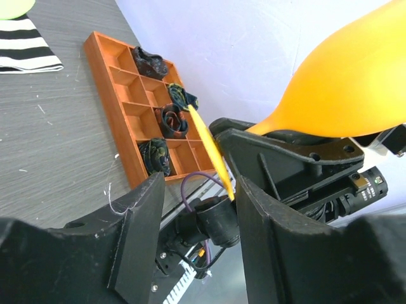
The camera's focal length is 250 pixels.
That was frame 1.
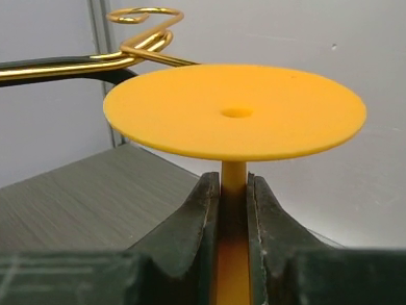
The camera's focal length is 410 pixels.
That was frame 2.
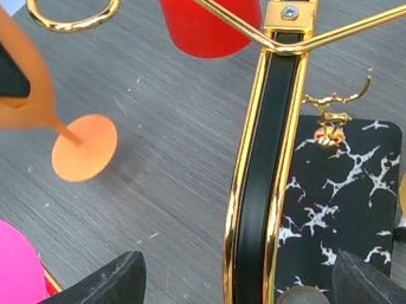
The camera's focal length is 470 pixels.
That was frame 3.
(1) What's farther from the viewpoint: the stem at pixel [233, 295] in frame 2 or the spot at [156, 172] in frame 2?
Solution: The spot at [156, 172] in frame 2.
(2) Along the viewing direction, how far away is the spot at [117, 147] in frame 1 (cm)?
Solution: Approximately 48.7 cm.
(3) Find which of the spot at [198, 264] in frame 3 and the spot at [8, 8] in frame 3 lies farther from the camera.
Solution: The spot at [8, 8] in frame 3.
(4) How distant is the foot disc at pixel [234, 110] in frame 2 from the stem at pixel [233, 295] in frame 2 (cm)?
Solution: Approximately 5.2 cm.
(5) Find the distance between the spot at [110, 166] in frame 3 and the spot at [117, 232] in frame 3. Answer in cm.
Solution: Approximately 8.2 cm.
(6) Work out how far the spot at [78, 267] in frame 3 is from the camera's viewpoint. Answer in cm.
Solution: Approximately 48.3 cm.
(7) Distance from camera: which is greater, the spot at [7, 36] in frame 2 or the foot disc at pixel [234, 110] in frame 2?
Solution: The spot at [7, 36] in frame 2.
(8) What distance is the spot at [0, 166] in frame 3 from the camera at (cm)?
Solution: Approximately 57.5 cm.
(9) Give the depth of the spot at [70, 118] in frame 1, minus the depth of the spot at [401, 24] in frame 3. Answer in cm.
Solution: -10.0 cm.
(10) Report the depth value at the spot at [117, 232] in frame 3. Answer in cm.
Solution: Approximately 49.2 cm.
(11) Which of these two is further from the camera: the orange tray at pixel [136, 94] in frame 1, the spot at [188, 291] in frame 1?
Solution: The orange tray at pixel [136, 94] in frame 1.
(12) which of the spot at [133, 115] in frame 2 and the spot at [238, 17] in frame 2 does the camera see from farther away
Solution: The spot at [238, 17] in frame 2.
